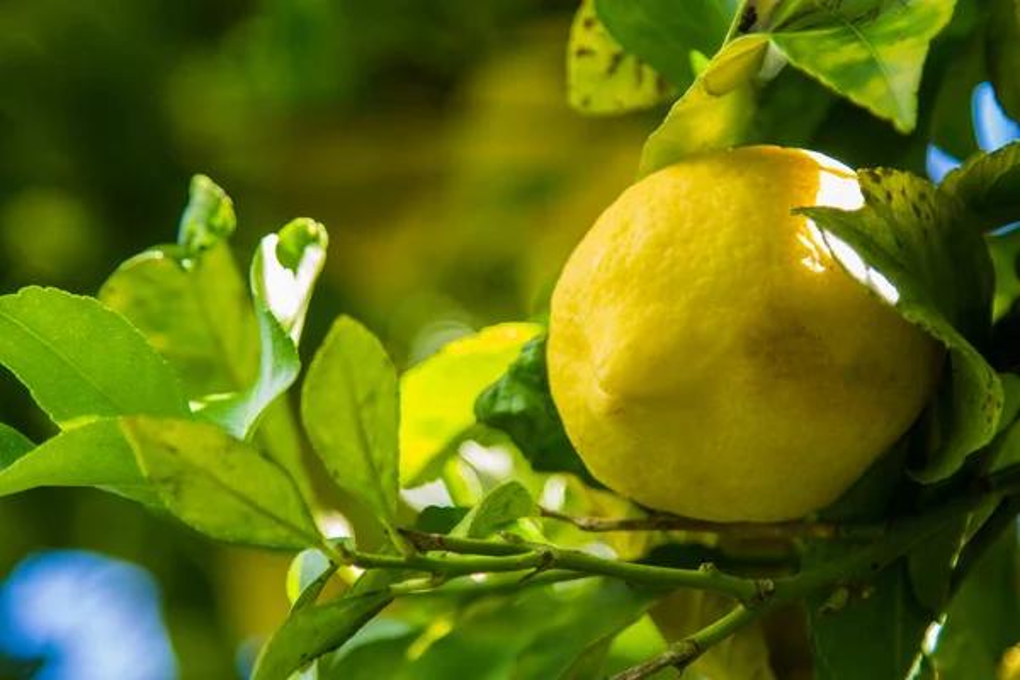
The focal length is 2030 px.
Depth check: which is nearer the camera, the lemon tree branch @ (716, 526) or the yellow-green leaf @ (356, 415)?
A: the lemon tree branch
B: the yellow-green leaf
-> B: the yellow-green leaf
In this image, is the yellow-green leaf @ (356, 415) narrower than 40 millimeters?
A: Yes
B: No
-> A: Yes
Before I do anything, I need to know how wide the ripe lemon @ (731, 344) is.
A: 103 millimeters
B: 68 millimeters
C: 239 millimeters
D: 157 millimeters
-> B: 68 millimeters
